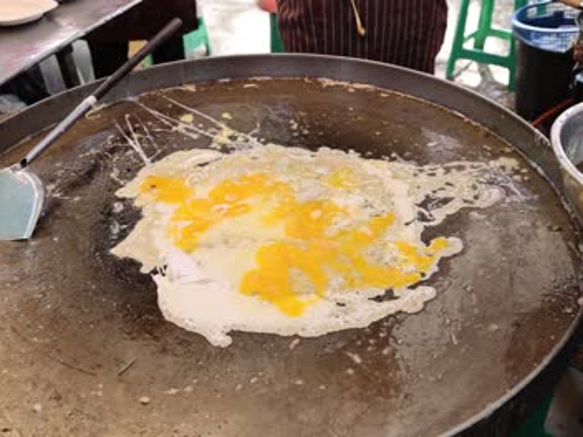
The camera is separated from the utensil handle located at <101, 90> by four feet.
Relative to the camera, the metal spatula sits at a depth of four feet.
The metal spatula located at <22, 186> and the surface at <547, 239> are two feet apart.
